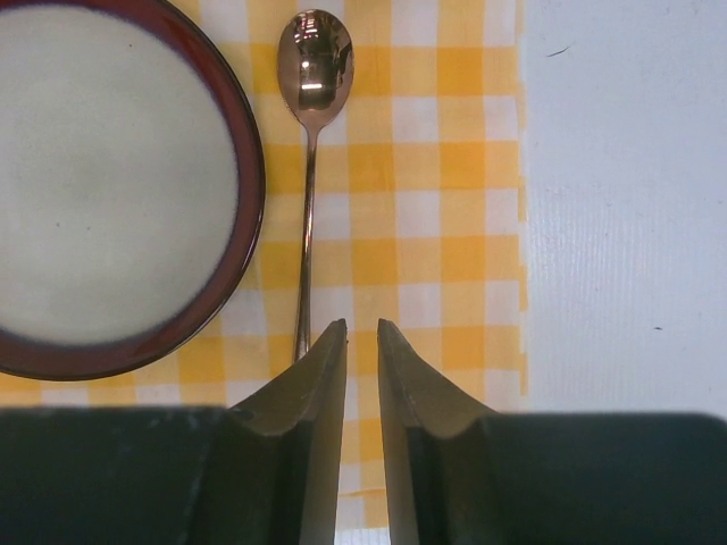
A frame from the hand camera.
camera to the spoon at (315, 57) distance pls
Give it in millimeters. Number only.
212
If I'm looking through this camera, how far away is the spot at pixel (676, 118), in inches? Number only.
10.0
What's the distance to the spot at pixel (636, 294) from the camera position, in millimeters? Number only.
262
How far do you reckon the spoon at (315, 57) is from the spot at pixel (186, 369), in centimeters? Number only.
17.7
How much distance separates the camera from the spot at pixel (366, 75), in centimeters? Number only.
23.6
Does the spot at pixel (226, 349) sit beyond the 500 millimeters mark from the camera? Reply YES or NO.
NO
